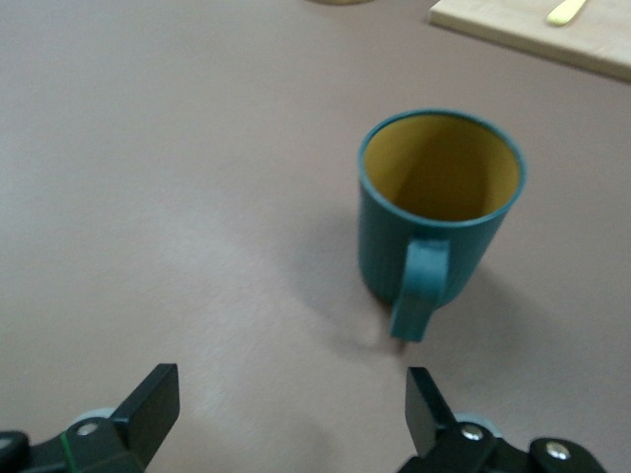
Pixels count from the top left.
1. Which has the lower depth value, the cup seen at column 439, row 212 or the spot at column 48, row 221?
the cup seen at column 439, row 212
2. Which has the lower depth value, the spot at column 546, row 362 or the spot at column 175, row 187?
the spot at column 546, row 362
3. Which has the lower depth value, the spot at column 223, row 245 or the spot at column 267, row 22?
the spot at column 223, row 245
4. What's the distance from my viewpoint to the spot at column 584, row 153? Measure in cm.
32.2 centimetres
